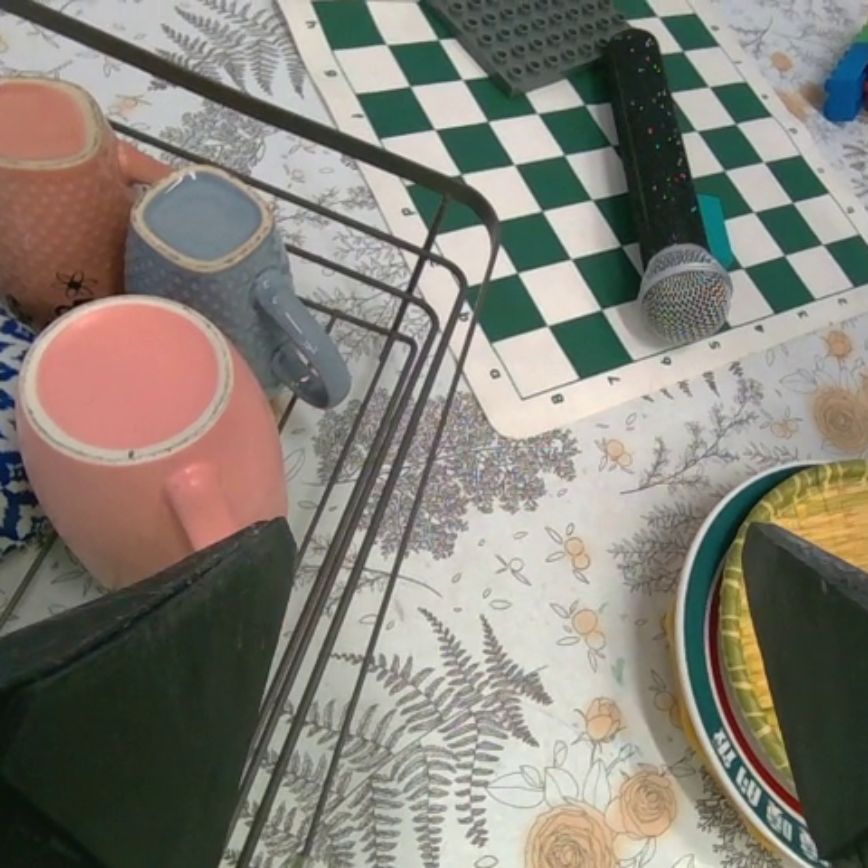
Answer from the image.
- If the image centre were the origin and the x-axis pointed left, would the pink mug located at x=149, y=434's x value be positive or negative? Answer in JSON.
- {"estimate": "positive"}
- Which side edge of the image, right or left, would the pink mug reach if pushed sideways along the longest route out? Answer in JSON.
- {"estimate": "right"}
